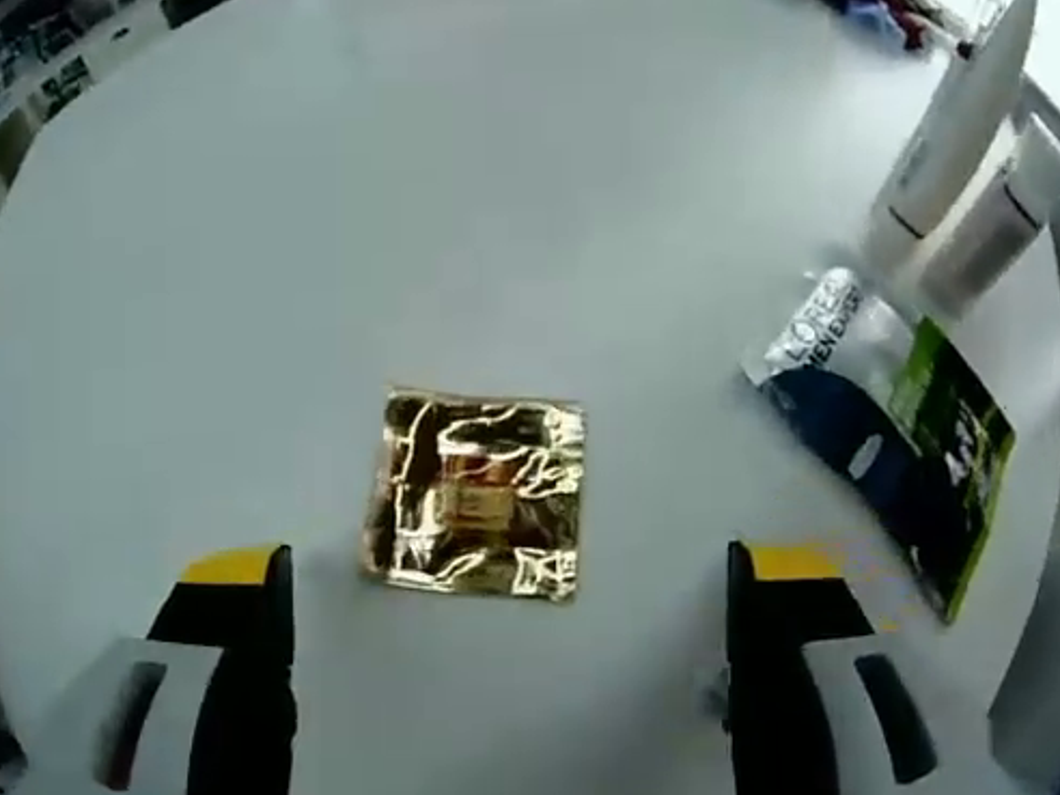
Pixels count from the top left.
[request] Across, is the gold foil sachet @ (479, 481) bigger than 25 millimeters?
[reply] Yes.
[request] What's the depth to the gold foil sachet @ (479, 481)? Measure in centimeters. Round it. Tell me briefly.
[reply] From the viewpoint of this photo, the gold foil sachet @ (479, 481) is 14 centimeters away.
